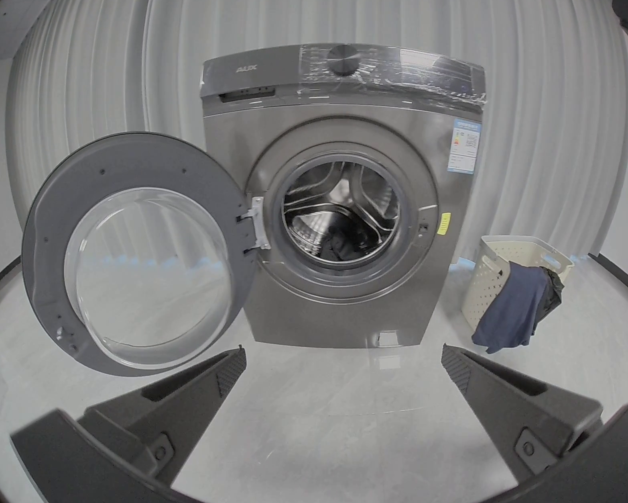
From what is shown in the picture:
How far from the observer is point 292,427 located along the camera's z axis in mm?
470

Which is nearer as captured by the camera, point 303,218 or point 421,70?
point 421,70

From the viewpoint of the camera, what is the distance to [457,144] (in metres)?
0.33

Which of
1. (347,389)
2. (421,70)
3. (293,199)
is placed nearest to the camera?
(421,70)

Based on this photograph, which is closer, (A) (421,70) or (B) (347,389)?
(A) (421,70)

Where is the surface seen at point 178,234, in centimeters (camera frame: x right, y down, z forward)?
(-21.7, -2.5, 30.6)

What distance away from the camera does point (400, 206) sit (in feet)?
1.37

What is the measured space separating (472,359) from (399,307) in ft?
1.74

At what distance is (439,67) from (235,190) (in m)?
0.46

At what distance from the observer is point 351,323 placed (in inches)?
23.84

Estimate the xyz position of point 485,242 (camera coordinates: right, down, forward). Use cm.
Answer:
(65.6, -3.3, 63.9)

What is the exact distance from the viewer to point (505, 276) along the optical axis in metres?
0.49

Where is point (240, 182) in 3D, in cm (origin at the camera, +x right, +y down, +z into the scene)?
(-16.3, -14.9, 43.7)

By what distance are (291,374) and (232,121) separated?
2.307 feet

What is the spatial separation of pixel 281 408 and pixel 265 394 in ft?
0.23

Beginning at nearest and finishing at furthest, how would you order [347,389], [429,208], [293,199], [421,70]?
1. [421,70]
2. [429,208]
3. [347,389]
4. [293,199]

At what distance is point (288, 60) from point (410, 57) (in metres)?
0.23

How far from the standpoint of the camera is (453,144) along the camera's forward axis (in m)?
0.33

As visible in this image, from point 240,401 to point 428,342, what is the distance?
0.67 m

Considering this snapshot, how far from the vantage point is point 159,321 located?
33.6 cm

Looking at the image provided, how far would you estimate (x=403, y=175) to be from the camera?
390 millimetres

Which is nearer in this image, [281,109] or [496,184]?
[281,109]

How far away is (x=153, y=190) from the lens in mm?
279
